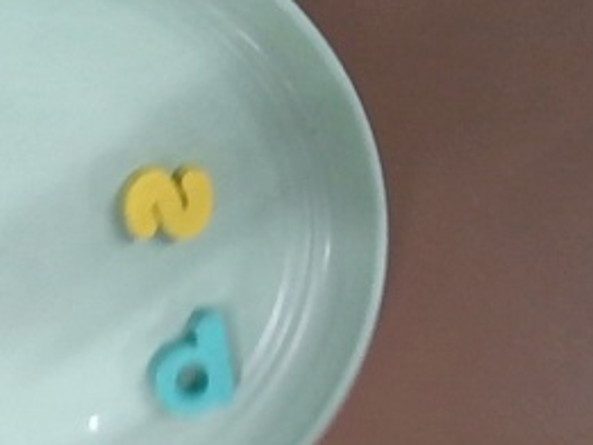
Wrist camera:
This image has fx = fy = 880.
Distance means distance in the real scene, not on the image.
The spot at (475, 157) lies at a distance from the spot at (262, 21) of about 3.6 inches.
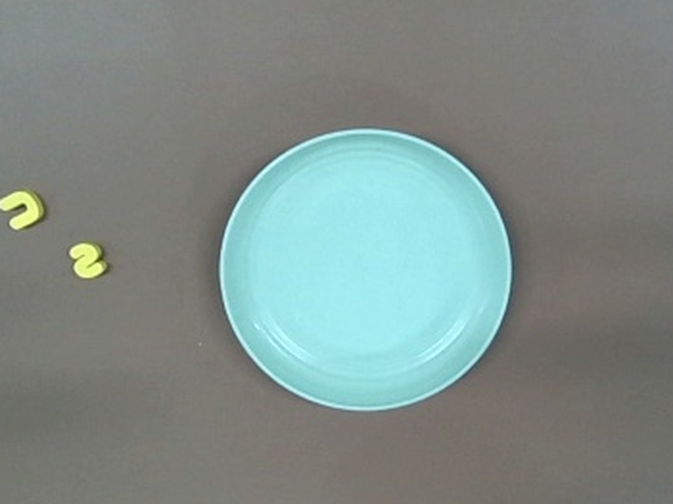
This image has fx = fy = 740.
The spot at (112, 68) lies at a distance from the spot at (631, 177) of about 14.3 inches.
